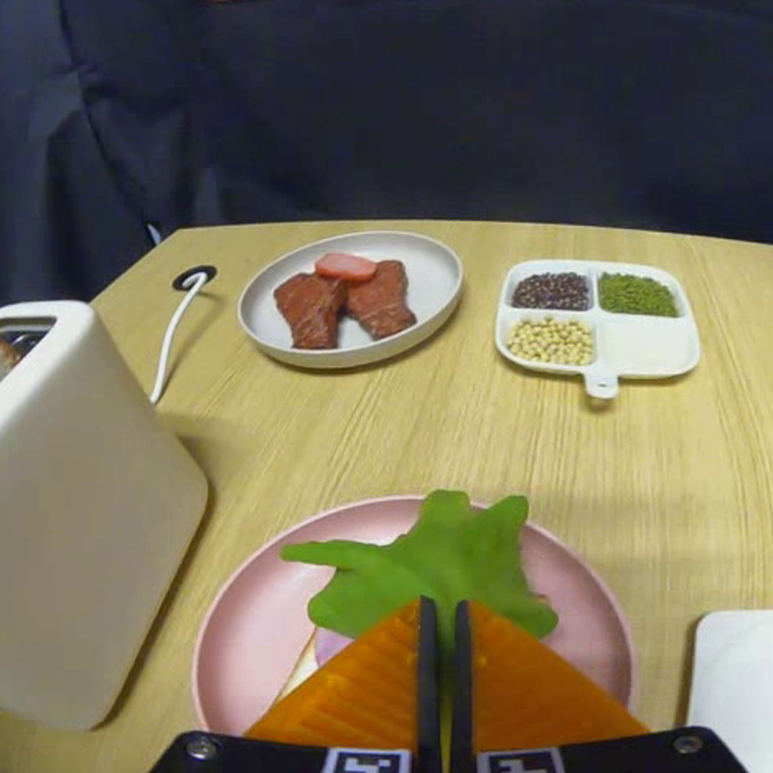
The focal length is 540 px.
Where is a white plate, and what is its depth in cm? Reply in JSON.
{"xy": [429, 261], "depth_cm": 50.4}
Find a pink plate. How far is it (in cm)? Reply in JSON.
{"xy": [254, 632], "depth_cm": 22.9}
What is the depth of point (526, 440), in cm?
34.3
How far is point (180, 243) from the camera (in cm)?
67.0
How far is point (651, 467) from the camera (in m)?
0.315
